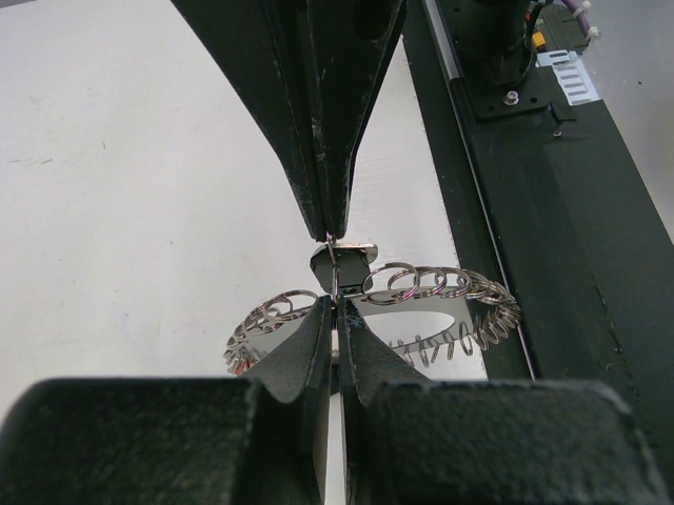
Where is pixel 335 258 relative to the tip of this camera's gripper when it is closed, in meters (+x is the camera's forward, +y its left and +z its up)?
(0.008, 0.000, 0.017)

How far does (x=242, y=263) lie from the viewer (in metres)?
0.374

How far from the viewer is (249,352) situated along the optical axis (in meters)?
0.193

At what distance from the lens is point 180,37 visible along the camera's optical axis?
1.647 ft

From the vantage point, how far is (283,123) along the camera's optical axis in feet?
0.340

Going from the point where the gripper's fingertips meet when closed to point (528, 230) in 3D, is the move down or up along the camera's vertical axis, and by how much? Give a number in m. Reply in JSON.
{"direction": "up", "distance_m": 0.041}

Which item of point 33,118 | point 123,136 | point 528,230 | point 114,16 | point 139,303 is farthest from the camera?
point 114,16

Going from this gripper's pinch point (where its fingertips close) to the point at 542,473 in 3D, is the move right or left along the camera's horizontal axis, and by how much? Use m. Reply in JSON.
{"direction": "right", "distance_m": 0.016}

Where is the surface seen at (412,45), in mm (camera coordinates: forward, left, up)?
(449, -80, 234)

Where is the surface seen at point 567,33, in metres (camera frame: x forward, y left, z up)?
(0.424, -0.237, 0.235)

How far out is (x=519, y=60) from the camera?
0.404 m

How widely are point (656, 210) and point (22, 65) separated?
723 millimetres

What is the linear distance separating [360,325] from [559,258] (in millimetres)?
282

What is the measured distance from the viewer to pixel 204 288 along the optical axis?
1.211 feet

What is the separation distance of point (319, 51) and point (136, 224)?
0.374 m

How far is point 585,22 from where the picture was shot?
423mm

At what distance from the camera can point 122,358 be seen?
1.161 feet

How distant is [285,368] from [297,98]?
2.45 inches

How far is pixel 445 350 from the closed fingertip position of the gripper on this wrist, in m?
0.199

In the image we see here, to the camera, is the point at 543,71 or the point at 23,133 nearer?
the point at 543,71

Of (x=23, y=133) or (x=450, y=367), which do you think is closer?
(x=450, y=367)

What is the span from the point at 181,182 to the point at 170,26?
24.0cm

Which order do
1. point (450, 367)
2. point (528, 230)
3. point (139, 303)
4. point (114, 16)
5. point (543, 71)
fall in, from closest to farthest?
point (450, 367)
point (528, 230)
point (139, 303)
point (543, 71)
point (114, 16)

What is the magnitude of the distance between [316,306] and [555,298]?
0.852 ft

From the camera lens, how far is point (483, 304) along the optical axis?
18.6cm

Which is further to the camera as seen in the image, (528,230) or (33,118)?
(33,118)

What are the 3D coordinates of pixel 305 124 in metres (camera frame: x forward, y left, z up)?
(0.105, 0.008, 0.034)
